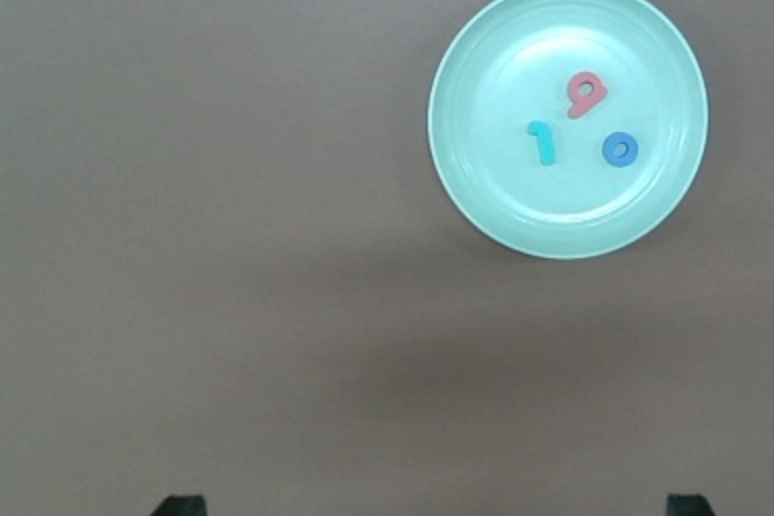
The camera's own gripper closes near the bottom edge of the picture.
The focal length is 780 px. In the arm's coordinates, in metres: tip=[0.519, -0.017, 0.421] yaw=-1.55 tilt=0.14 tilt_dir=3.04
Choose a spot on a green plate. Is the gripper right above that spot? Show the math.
Green plate: at (483, 181)
Going straight down, the gripper lands at: (482, 175)
Gap right in the picture: about 0.000 m
Gap up in the picture: about -0.004 m
Picture right, in the arm's axes = (cos(yaw), sin(yaw)) = (cos(-1.55), sin(-1.55)) = (0.021, -1.000)
Picture up, in the arm's axes = (-sin(yaw), cos(yaw)) = (1.000, 0.021)
Move = gap right * picture right + gap up * picture up = 0.000 * (0.021, -1.000) + (-0.004) * (1.000, 0.021) = (-0.004, 0.000) m
Goal = tip + move = (0.519, -0.017) + (-0.004, 0.000) = (0.515, -0.017) m
Length of the move = sqrt((-0.004)^2 + 0.000^2) = 0.004 m
Lined up (within 0.02 m)? 0.004 < 0.02, so yes
